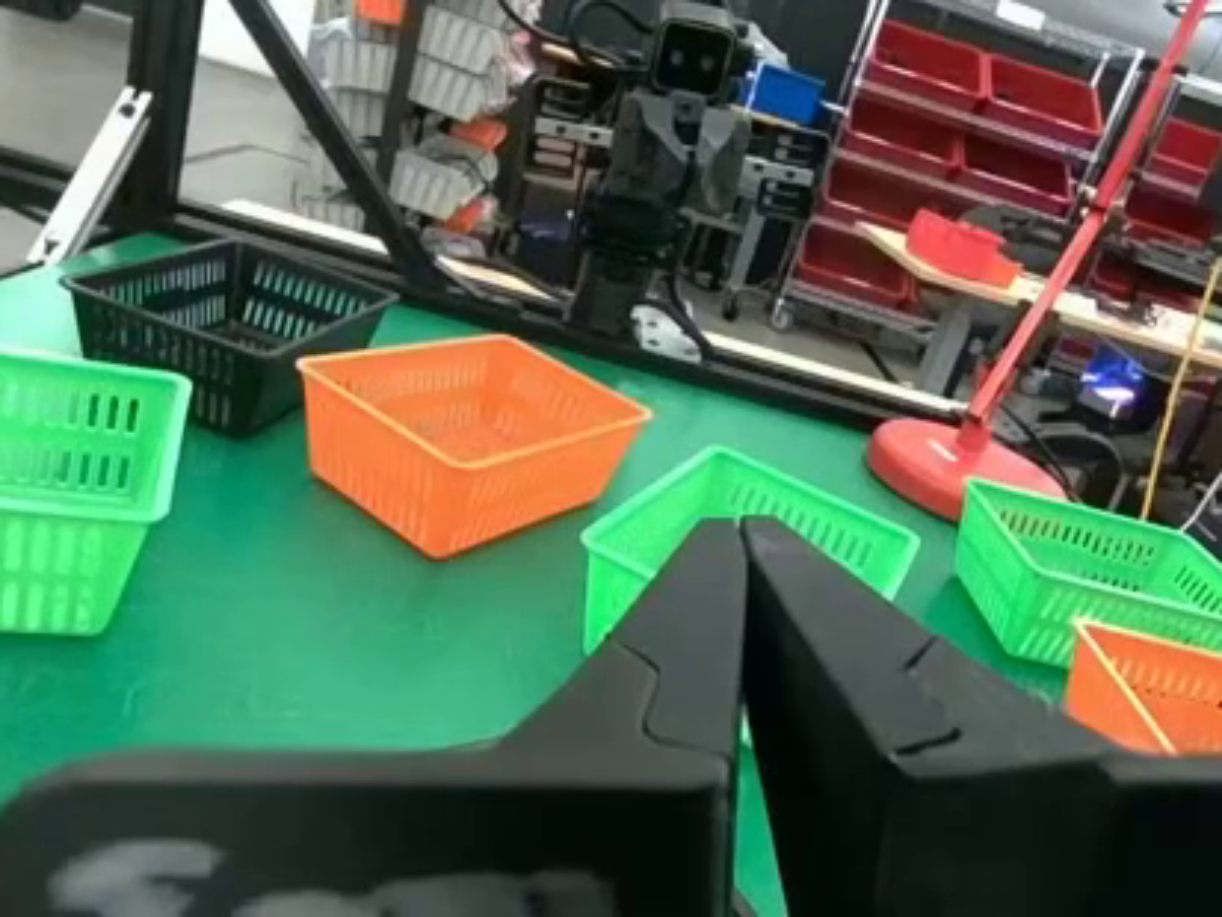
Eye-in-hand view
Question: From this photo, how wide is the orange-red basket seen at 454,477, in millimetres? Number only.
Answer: 162

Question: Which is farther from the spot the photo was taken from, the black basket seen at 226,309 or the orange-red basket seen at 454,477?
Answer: black basket

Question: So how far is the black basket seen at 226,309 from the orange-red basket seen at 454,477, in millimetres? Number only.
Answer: 259

